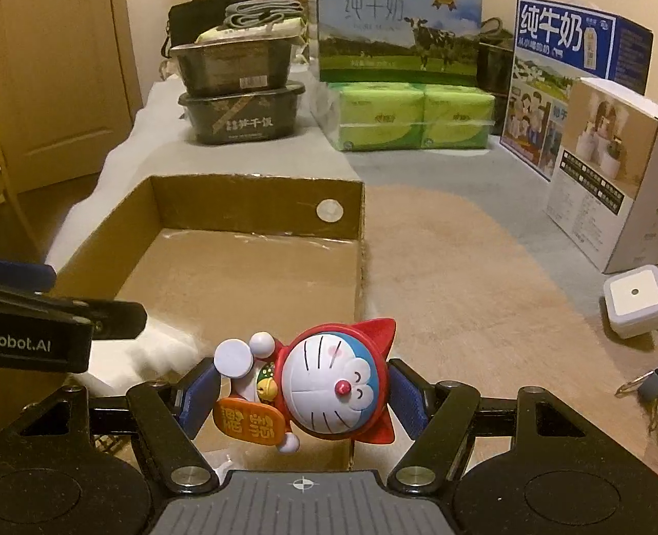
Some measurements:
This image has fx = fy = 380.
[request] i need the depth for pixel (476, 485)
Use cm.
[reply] Roughly 5.3 cm
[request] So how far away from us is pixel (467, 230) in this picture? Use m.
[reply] Roughly 0.398 m
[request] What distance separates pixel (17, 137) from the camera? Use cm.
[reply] Roughly 139.0 cm
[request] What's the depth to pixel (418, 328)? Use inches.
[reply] Roughly 11.3 in
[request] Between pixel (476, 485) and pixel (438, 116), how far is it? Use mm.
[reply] Roughly 572 mm
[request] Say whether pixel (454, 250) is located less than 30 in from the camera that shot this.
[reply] Yes
